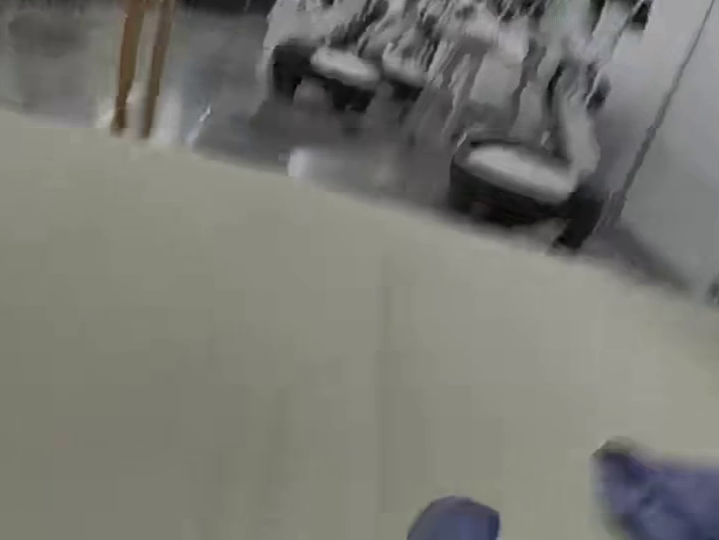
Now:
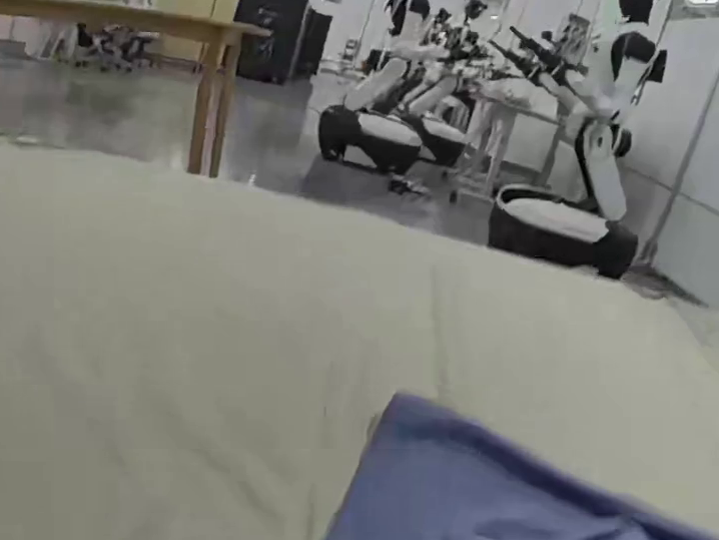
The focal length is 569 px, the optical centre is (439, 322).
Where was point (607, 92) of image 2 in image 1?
[584, 39]
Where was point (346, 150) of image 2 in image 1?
[301, 86]
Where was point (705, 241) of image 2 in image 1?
[677, 200]
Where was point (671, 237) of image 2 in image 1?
[641, 192]
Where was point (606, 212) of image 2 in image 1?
[575, 165]
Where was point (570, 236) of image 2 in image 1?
[538, 195]
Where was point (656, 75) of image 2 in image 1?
[638, 24]
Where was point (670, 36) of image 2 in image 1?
out of view
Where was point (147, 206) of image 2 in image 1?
[19, 183]
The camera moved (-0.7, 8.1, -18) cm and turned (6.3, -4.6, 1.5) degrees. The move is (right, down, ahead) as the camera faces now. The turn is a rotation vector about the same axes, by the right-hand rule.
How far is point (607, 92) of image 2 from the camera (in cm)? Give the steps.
Match in image 1: (584, 39)
Lens distortion: too large to triangulate
Estimated depth ≈ 238.0 cm
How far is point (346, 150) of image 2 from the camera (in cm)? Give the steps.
Match in image 1: (301, 86)
Lens distortion: too large to triangulate
Estimated depth ≈ 370.4 cm
